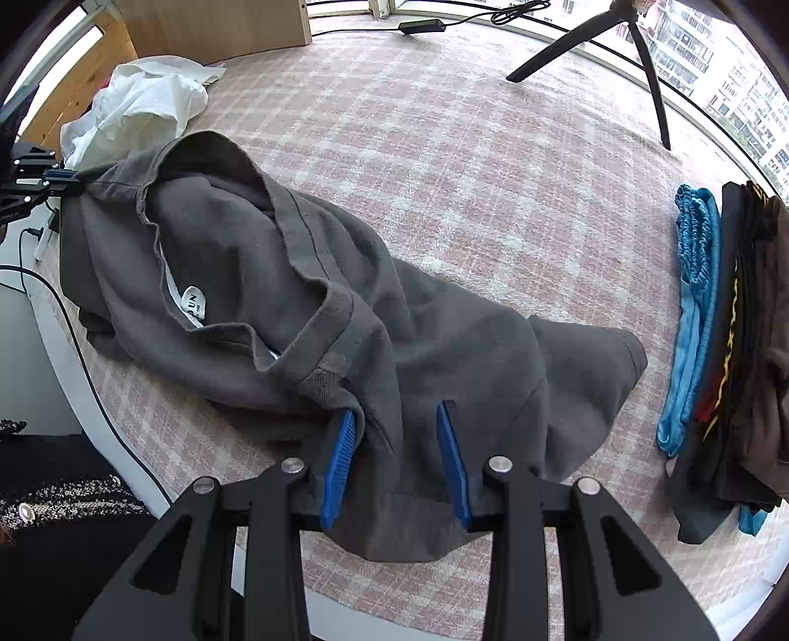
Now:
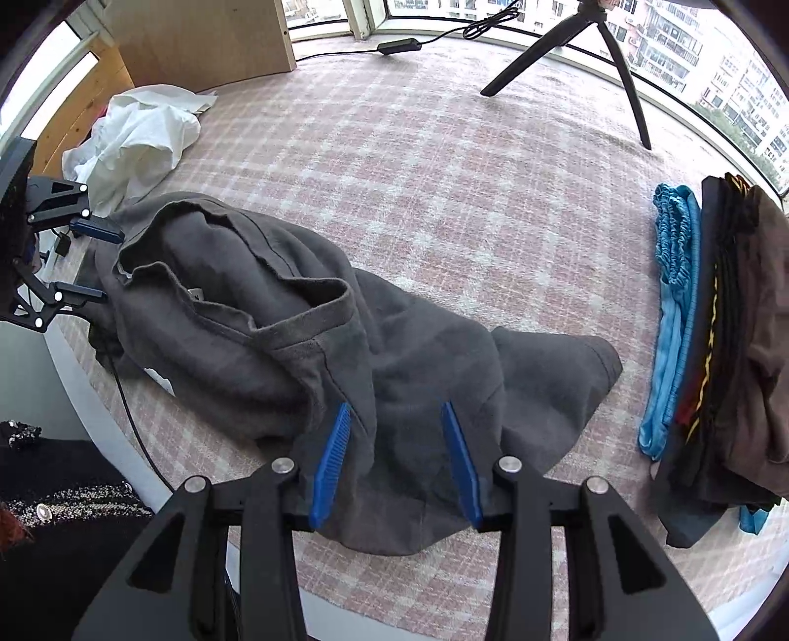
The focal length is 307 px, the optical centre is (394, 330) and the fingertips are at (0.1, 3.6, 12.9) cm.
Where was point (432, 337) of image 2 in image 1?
[465, 326]
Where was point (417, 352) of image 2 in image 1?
[450, 342]
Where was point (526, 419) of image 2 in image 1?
[564, 413]
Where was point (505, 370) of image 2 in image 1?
[545, 361]
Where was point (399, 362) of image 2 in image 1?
[430, 353]
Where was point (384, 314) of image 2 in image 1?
[414, 303]
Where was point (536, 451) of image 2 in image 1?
[575, 446]
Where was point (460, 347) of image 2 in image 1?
[497, 332]
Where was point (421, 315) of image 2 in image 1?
[452, 303]
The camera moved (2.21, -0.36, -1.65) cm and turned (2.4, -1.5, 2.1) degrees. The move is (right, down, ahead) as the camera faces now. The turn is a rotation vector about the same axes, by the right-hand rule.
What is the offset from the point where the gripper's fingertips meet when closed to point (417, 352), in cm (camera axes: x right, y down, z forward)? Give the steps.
In image 1: (450, 342)
Lens distortion: small
With the camera's turn undone = (450, 342) rotated by (-2.4, 1.5, -2.1) degrees = (459, 353)
Shift in x = 459 − 417 = 42 px
Pixels from centre = 459 − 394 = 65 px
Depth = (focal length × move right − pixels from centre × move ahead) ÷ shift = (307 × 2.21 − 65 × (-1.65)) ÷ 42 = (678.47 − (-107.25)) ÷ 42 = 785.72 ÷ 42 = 18.7 cm
Right of the camera = (x − centre x) × depth ÷ focal length = (417 − 394) × 18.7 ÷ 307 = 1.4 cm
Down from the camera = (y − centre y) × depth ÷ focal length = (352 − 330) × 18.7 ÷ 307 = 1.3 cm
Offset = (right, down, depth) − fingertips = (1.4, 1.3, 18.7) − (0.1, 3.6, 12.9) = (1.3, -2.3, 5.8) cm
Between the fingers? no
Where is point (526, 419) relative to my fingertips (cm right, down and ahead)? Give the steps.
In image 1: (564, 413)
Lens distortion: too large to triangulate
Depth ≈ 16.1 cm
Right of the camera ≈ 7.7 cm
Down from the camera ≈ 5.2 cm
Offset = (right, down, depth) − fingertips = (7.7, 5.2, 16.1) − (0.1, 3.6, 12.9) = (7.6, 1.6, 3.2) cm
Between the fingers? no
